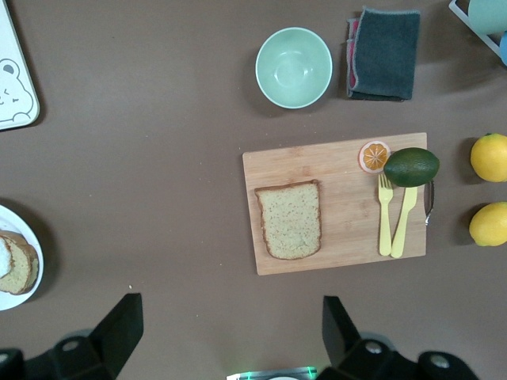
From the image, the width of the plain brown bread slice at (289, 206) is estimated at 10.7 centimeters.
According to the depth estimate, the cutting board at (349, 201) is 56.4 centimeters from the camera.
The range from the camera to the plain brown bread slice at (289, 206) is 56.2 centimeters.
